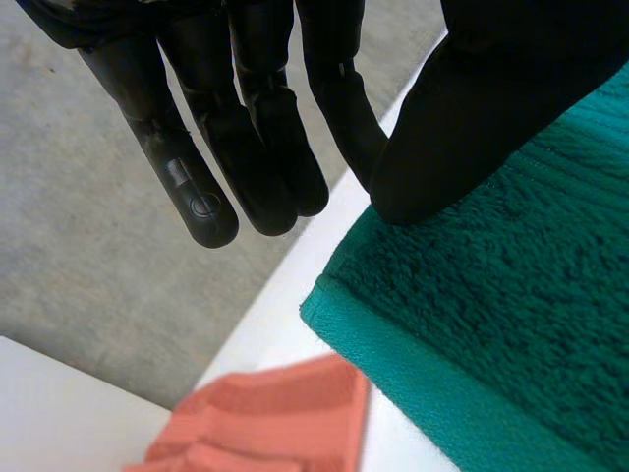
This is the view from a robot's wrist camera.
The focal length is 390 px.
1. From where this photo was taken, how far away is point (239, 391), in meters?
0.380 m
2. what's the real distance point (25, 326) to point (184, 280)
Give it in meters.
0.212 m
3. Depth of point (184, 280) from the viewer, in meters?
0.551 m
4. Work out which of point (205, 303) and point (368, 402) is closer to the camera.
point (368, 402)
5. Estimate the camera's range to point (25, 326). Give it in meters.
0.511 m
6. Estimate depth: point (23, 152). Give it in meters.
0.471 m
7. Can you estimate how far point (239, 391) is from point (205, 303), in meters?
0.212 m
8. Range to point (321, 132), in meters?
0.557 m
